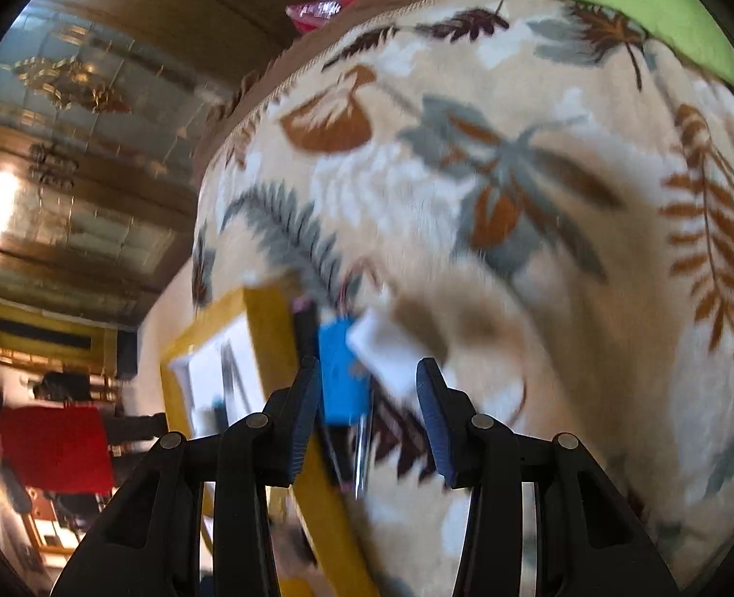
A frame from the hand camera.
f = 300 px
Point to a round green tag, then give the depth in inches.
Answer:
There isn't a round green tag in this view.
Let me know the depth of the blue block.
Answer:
The camera depth at the blue block is 7.1 inches.
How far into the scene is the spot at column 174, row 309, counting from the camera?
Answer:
Seen from the camera, the spot at column 174, row 309 lies at a depth of 59.2 inches.
